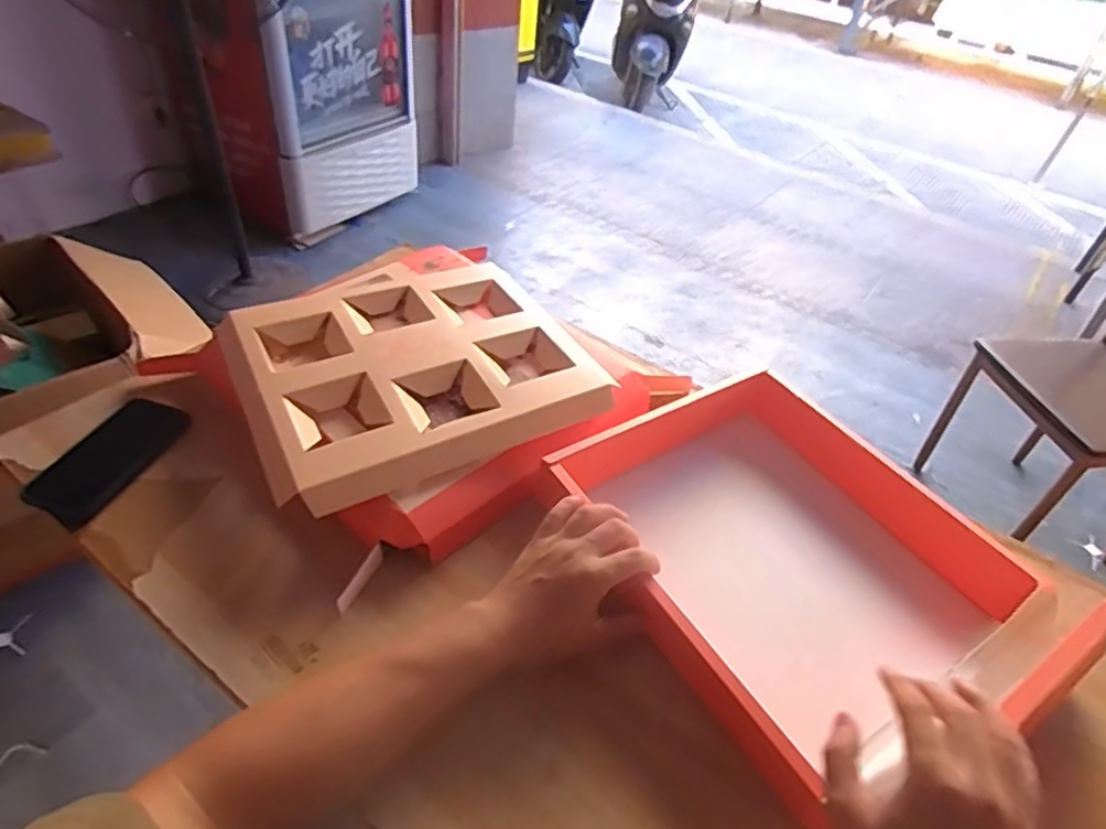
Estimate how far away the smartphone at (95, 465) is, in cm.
68.3
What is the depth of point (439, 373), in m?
0.75
